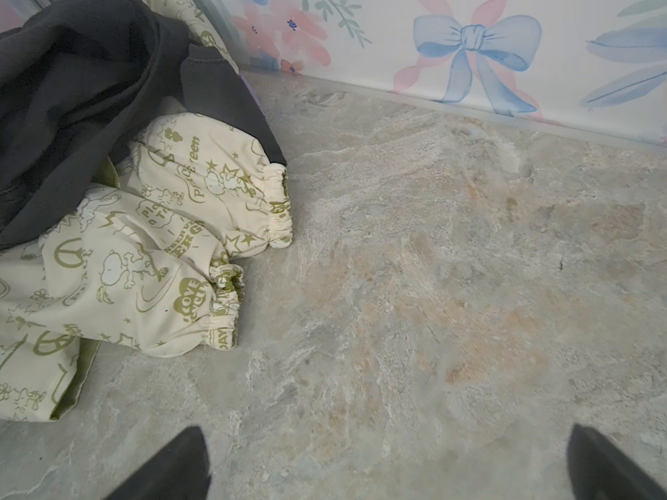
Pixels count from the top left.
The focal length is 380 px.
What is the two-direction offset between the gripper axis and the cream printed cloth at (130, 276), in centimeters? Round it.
Left: 23 cm / down: 10 cm
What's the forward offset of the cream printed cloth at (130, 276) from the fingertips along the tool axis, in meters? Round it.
0.23 m
